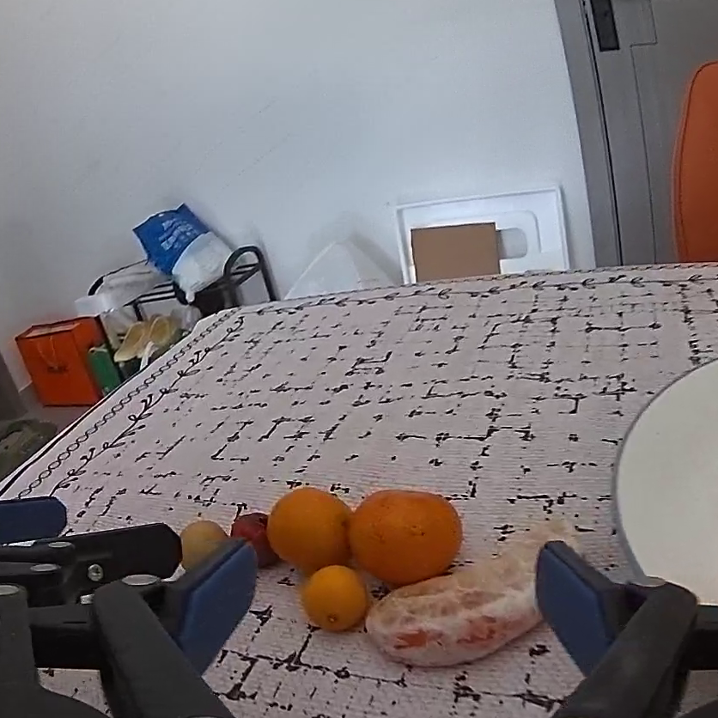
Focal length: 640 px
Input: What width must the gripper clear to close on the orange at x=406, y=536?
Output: 4.2 centimetres
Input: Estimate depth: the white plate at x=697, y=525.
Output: 21.9 centimetres
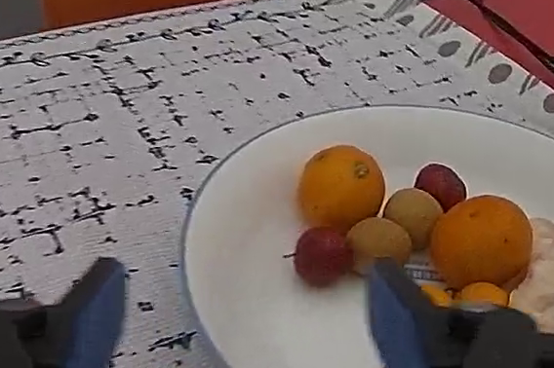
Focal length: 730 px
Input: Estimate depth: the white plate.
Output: 26.1 centimetres
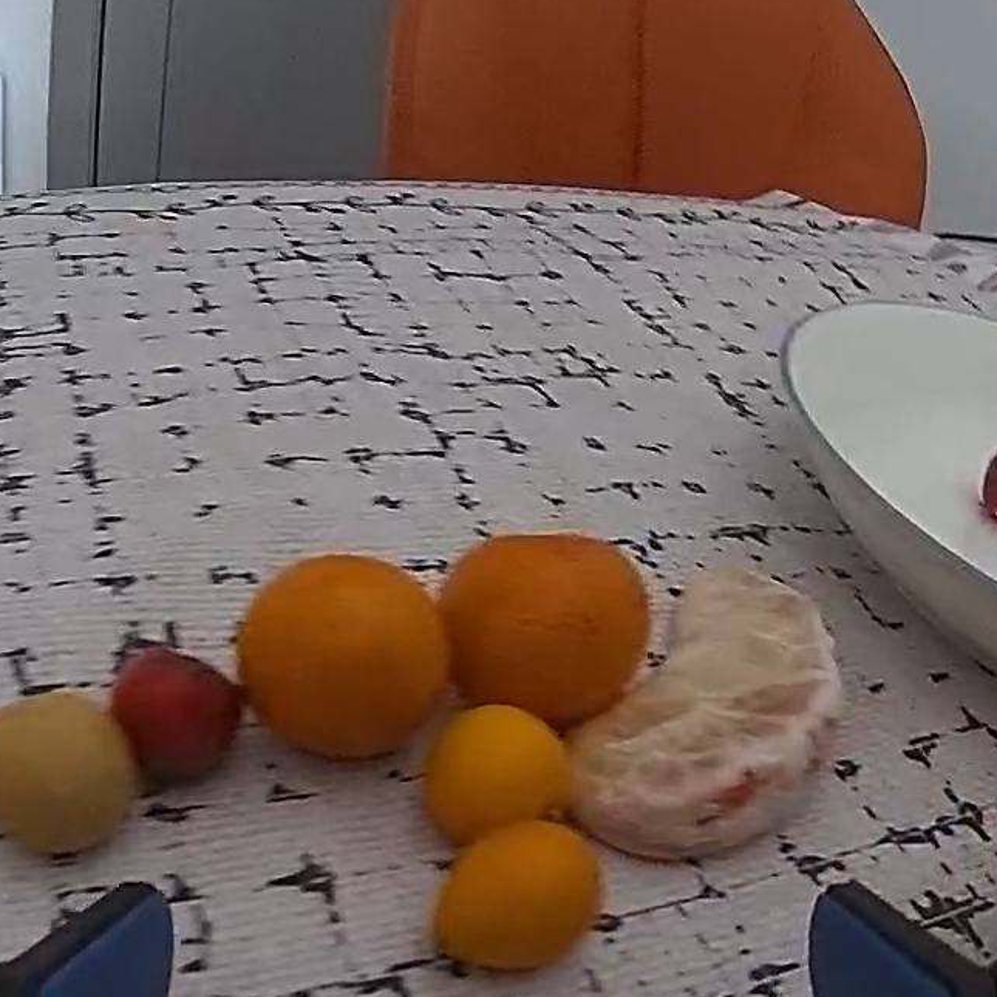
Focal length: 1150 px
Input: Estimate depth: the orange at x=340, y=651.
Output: 19.2 centimetres
